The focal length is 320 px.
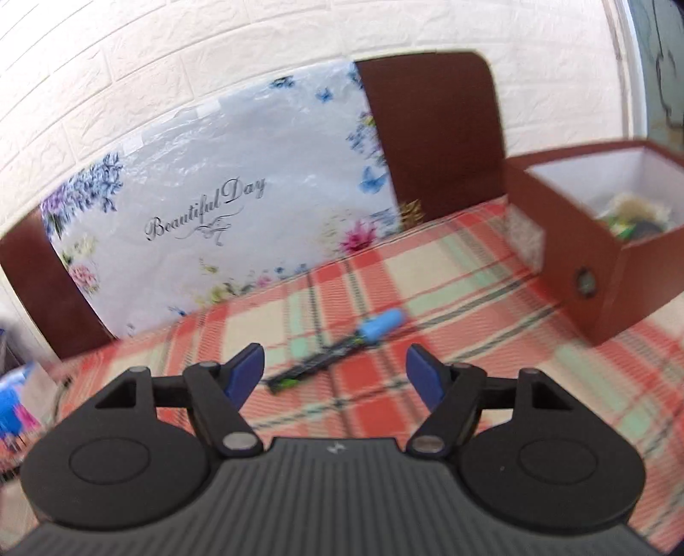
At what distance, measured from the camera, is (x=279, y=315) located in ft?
1.119

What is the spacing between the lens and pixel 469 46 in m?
0.342

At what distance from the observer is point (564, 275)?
8.77 inches

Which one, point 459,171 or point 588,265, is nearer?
point 588,265

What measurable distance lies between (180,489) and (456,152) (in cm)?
45.3

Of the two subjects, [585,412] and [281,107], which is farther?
[281,107]

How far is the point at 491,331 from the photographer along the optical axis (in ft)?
0.801

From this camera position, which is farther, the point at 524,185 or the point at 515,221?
the point at 515,221

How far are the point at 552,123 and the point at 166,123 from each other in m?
0.607

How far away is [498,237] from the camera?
0.343 metres

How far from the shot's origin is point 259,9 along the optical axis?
10.91 inches

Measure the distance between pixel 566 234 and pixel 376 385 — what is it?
0.197 meters

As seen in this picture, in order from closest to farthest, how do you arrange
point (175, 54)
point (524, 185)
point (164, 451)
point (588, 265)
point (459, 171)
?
1. point (164, 451)
2. point (588, 265)
3. point (524, 185)
4. point (175, 54)
5. point (459, 171)

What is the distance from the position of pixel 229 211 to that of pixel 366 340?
226 millimetres

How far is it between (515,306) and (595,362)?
0.313 ft

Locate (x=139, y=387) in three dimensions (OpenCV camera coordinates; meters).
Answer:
(-0.055, 0.032, 0.075)

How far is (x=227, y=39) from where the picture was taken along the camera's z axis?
28.8 cm

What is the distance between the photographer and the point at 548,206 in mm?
221

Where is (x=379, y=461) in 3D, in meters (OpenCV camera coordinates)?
(0.009, 0.036, 0.055)

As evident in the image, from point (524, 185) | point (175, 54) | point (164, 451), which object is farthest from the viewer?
point (175, 54)

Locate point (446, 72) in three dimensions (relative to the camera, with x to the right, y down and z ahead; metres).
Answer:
(0.152, -0.269, 0.341)

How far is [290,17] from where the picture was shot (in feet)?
0.954

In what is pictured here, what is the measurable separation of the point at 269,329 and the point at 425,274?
174 millimetres
